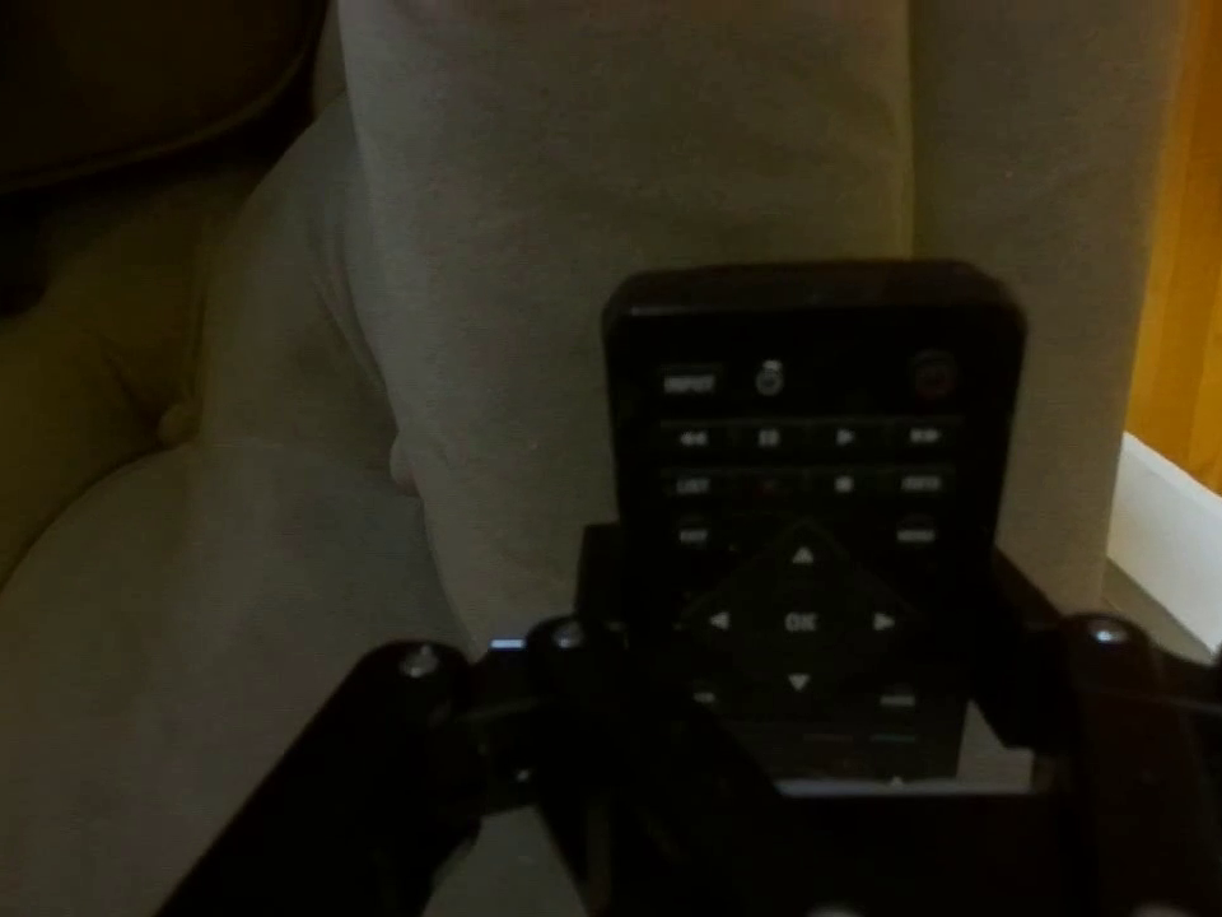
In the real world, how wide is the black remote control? Best guess: 0.054 m.
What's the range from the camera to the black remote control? Maybe 0.124 m.
